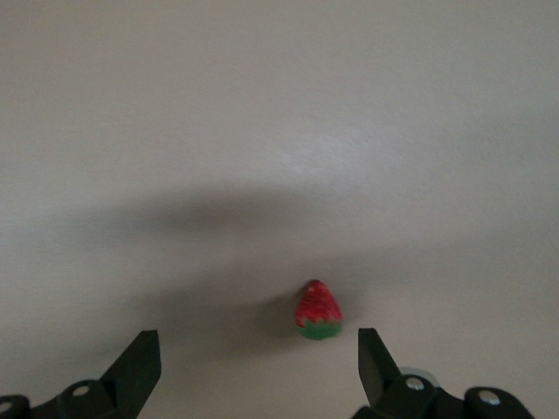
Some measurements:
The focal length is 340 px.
Distance of pixel 286,111 from the lens?
8.8 inches
Tell me the distance from the camera to pixel 214,278.
9.1 inches
how far away is pixel 372,244 from the camera in this shot
9.1 inches
How far off is pixel 372,244 from pixel 230,319?
4.4 inches
Under 16 inches from the camera, pixel 122,127?
yes
